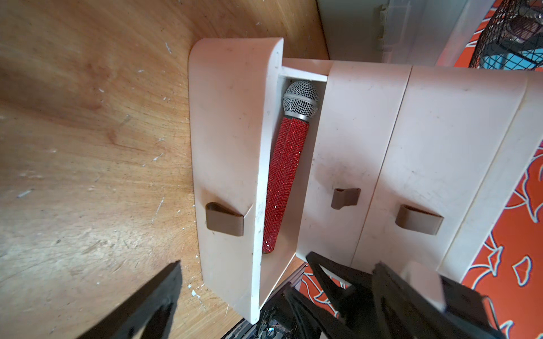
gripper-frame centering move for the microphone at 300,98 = right 3.3 cm, up 5.1 cm
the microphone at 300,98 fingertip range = 19.0 cm
